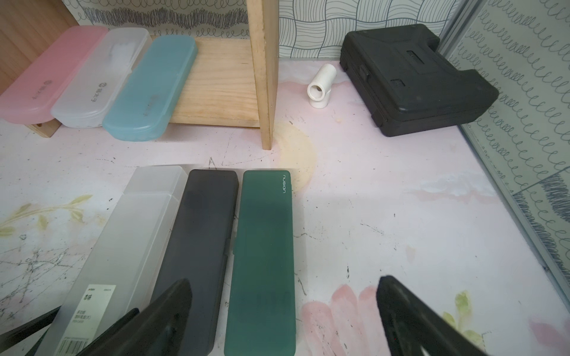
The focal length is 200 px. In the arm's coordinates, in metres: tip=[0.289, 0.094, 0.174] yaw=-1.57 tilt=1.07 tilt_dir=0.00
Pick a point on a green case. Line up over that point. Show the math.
Green case: pixel (260, 330)
Going straight down, the gripper lands at: (281, 307)
Gap right in the image ≈ -0.020 m
Gap up in the image ≈ -0.018 m
Image right, in the arm's axes = (cos(yaw), sin(yaw)) = (cos(-1.57), sin(-1.57)) = (0.001, -1.000)
Image up, in the arm's axes = (-sin(yaw), cos(yaw)) = (1.000, 0.001)
Move = gap right × image right + gap up × image up = -0.020 × (0.001, -1.000) + (-0.018) × (1.000, 0.001) = (-0.018, 0.020) m
New position = tip + move = (0.289, 0.094) + (-0.018, 0.020) = (0.271, 0.114) m
Distance to move = √((-0.018)² + 0.020²) = 0.027 m
Lined up already (within 0.02 m)? 0.027 ≥ 0.02, so no
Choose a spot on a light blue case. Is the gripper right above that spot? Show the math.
Light blue case: pixel (137, 119)
Going straight down, the gripper lands at: (281, 307)
Gap right in the image ≈ -0.187 m
Gap up in the image ≈ 0.186 m
Image right, in the arm's axes = (cos(yaw), sin(yaw)) = (cos(-1.57), sin(-1.57)) = (0.001, -1.000)
Image up, in the arm's axes = (-sin(yaw), cos(yaw)) = (1.000, 0.001)
Move = gap right × image right + gap up × image up = -0.187 × (0.001, -1.000) + 0.186 × (1.000, 0.001) = (0.186, 0.187) m
New position = tip + move = (0.289, 0.094) + (0.186, 0.187) = (0.475, 0.281) m
Distance to move = √(0.186² + 0.187²) = 0.264 m
Lined up (within 0.02 m)? 0.264 ≥ 0.02, so no
